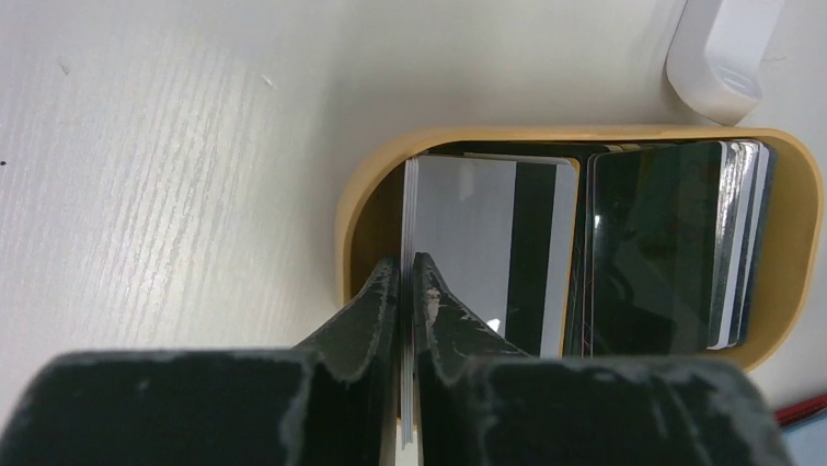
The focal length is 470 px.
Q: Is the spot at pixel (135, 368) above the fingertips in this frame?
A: no
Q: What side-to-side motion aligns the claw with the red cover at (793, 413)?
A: 22.0 centimeters right
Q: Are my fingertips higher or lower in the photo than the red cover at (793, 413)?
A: higher
